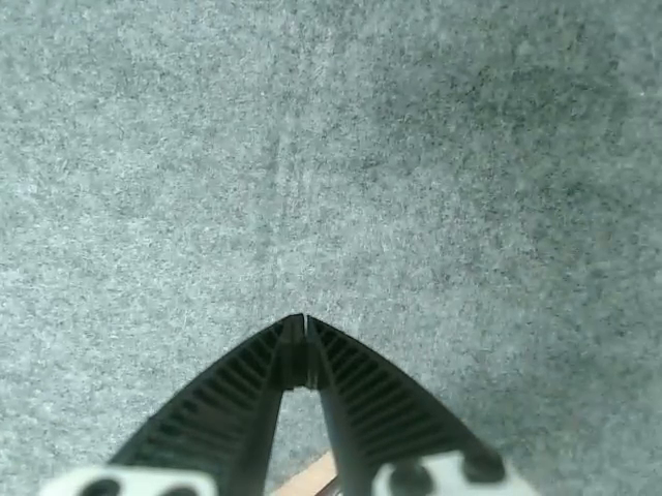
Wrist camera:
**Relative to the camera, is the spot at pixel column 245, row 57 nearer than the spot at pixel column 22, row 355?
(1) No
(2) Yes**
2

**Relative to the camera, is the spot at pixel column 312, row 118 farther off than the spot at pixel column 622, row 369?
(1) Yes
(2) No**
2

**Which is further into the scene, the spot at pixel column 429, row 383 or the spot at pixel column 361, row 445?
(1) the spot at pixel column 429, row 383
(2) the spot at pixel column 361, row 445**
1

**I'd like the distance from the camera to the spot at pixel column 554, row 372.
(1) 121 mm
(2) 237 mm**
2

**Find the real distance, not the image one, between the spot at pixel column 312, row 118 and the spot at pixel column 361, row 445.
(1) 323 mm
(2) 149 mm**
2

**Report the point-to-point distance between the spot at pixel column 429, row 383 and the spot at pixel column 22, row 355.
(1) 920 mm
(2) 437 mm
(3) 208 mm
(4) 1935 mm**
3

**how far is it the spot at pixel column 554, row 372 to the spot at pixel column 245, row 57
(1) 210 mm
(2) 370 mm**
1

